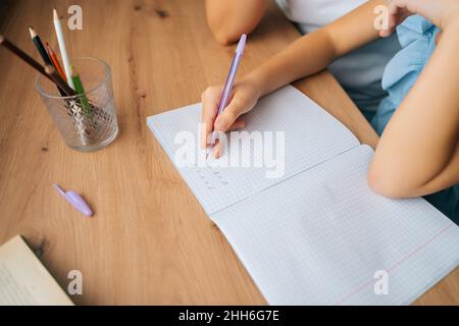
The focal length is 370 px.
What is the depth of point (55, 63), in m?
0.519
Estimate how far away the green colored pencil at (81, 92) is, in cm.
52.4
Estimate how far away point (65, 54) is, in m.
0.494
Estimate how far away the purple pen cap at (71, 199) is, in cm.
50.6
